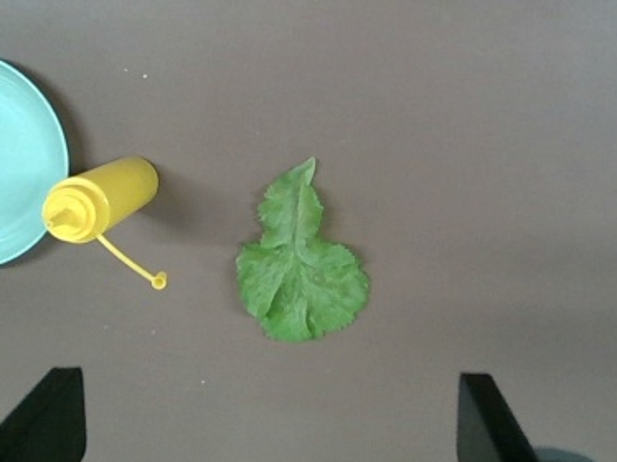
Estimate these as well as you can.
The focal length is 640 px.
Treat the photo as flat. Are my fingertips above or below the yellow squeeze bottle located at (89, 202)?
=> below
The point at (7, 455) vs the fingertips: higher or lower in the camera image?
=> lower
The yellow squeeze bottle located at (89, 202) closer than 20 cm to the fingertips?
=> nope
